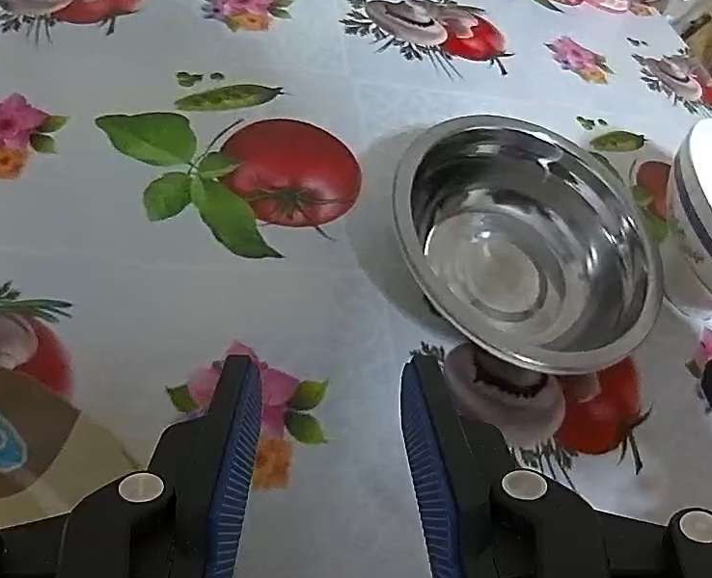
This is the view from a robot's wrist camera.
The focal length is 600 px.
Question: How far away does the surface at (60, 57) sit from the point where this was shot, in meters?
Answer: 0.275 m

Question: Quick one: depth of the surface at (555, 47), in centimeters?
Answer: 39.4 cm

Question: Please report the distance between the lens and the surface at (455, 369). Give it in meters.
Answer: 0.240 m

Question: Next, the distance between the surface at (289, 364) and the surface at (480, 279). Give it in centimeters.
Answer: 9.5 cm

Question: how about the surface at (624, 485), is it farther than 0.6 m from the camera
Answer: No

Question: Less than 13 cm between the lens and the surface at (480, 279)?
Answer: No

